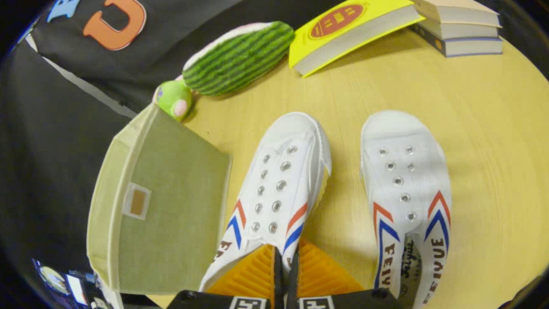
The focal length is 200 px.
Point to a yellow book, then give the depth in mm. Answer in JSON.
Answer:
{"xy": [349, 24], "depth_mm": 251}

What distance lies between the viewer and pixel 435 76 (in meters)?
0.21

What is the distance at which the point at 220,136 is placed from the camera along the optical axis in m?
0.39

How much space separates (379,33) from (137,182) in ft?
1.36

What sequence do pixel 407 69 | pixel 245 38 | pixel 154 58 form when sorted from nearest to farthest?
pixel 407 69 < pixel 245 38 < pixel 154 58

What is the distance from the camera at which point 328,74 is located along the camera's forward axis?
0.34m

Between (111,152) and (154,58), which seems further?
(154,58)

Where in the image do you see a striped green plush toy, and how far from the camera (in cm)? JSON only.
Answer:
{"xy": [238, 56], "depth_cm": 35.9}

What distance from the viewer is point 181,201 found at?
23.6 cm

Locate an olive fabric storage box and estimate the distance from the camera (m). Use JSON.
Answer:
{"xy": [159, 208], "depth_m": 0.204}

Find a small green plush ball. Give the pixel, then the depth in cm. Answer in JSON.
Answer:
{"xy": [172, 99], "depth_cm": 49.5}

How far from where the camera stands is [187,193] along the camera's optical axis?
0.814 feet

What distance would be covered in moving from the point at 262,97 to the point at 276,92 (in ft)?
0.10

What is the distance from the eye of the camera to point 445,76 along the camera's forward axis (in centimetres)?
20.2

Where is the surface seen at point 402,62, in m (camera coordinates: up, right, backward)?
(0.181, 0.213, -0.259)

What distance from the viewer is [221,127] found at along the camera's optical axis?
409 mm

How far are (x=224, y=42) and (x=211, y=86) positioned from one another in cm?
12.4

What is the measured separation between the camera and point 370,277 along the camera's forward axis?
0.482ft

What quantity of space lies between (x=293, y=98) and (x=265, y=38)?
6.61 inches

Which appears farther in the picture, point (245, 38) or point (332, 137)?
point (245, 38)

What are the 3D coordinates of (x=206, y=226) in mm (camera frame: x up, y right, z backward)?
(-116, -97, -260)

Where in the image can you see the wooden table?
[494, 138]
